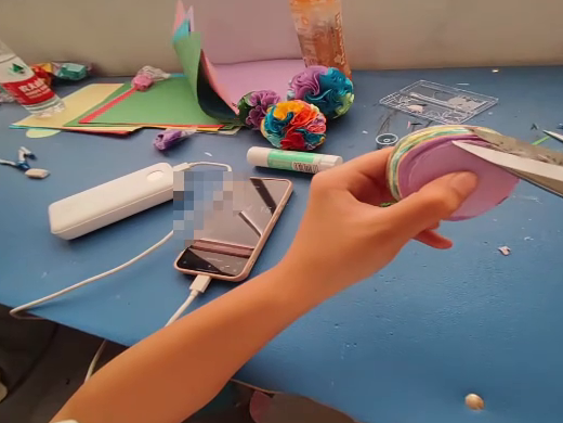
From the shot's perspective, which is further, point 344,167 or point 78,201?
point 78,201

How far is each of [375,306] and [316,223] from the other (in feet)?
0.475

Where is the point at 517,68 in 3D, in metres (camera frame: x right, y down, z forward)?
(0.346, -0.277, 0.471)

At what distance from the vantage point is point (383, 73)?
549 mm

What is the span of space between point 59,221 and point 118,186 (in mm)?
79

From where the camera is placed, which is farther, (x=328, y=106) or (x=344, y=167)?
(x=328, y=106)

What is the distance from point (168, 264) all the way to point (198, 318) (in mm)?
144

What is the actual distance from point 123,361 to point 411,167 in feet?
0.751

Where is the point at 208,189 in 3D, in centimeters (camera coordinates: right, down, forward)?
(-8.2, -3.4, 40.5)

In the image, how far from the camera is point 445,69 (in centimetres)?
51.3

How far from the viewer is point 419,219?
0.447ft

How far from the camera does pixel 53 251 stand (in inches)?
16.17

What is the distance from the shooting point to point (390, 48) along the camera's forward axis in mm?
534

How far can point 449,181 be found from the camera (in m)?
0.136

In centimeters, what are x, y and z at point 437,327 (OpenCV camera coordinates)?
(11.6, 11.4, 24.3)

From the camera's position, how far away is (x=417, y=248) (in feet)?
0.967

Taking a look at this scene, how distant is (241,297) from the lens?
0.628ft

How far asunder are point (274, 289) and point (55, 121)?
0.697 metres

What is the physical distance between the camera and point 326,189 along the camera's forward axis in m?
0.170

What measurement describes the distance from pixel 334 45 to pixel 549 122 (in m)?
0.296
